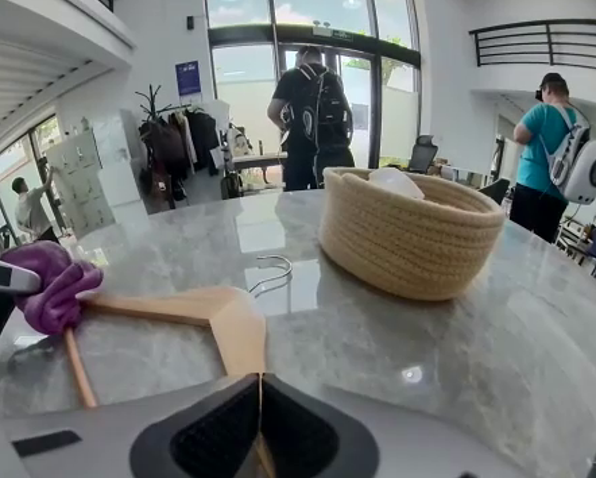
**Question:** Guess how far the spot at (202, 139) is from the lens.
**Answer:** Close to 230.8 centimetres.

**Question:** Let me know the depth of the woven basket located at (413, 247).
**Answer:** The woven basket located at (413, 247) sits about 15.2 centimetres away.

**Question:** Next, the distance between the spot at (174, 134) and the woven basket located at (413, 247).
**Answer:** The distance is about 242.6 centimetres.

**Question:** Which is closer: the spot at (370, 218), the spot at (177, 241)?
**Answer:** The spot at (370, 218), I think.

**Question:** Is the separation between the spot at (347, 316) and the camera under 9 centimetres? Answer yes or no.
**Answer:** no

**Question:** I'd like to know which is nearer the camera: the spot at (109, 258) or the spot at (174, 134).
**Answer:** Pretty sure it's the spot at (109, 258).

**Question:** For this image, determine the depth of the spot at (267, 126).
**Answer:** It's 298.3 centimetres away.

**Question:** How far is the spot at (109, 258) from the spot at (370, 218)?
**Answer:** roughly 39.1 centimetres

